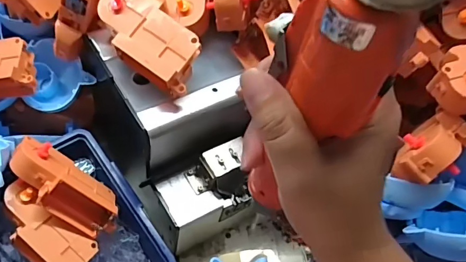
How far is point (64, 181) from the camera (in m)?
0.328
